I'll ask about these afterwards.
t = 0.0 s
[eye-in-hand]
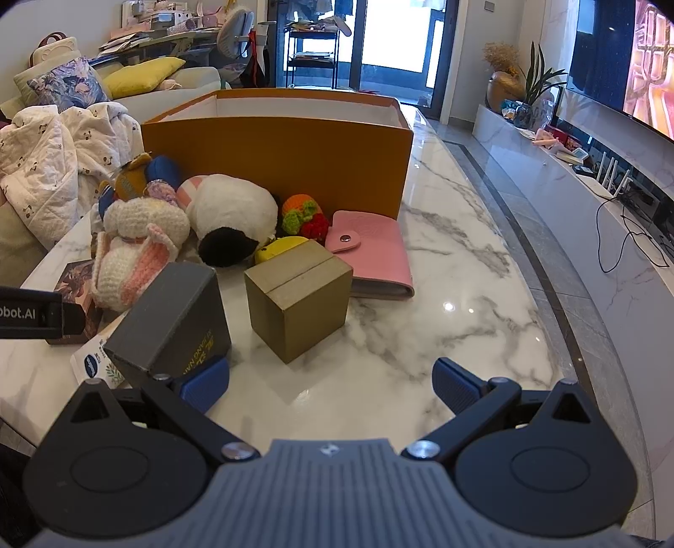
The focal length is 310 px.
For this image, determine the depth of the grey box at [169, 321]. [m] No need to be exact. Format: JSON {"result_m": 0.14}
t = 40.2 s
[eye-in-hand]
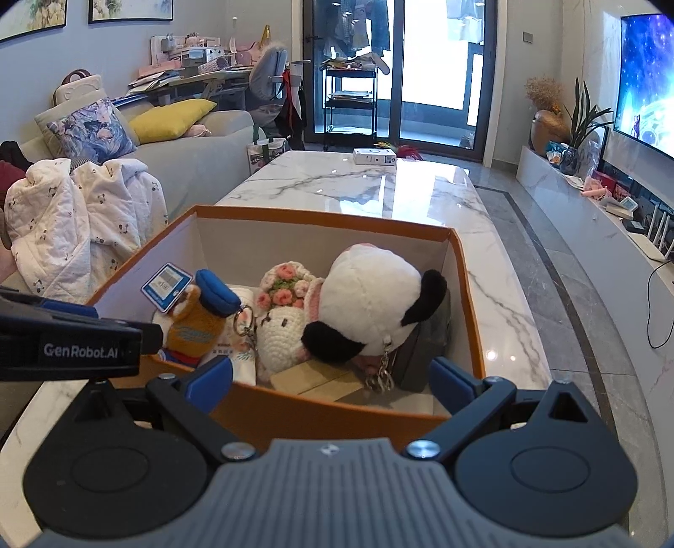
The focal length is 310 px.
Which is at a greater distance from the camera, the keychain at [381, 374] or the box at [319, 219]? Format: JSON {"result": "box"}
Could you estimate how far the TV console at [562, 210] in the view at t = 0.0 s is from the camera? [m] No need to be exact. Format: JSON {"result_m": 1.14}
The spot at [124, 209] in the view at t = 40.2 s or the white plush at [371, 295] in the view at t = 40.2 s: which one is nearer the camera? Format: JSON {"result": "white plush at [371, 295] in the view at t = 40.2 s"}
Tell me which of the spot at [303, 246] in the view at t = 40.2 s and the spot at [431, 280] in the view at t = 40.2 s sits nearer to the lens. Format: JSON {"result": "spot at [431, 280] in the view at t = 40.2 s"}
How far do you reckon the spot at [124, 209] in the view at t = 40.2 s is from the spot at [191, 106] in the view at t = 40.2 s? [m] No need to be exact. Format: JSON {"result_m": 1.00}
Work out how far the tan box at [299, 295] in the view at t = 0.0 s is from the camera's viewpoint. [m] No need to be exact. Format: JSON {"result_m": 0.19}
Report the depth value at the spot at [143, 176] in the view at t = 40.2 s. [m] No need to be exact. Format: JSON {"result_m": 0.82}
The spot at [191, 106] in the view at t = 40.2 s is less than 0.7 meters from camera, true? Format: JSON {"result": false}
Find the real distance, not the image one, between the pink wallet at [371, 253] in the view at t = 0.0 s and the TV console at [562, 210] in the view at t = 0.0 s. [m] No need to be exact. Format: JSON {"result_m": 1.37}
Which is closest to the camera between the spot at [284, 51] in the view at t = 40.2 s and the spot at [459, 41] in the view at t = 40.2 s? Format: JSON {"result": "spot at [284, 51] in the view at t = 40.2 s"}
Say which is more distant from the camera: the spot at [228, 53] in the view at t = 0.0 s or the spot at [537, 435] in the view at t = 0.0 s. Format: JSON {"result": "spot at [228, 53] in the view at t = 0.0 s"}
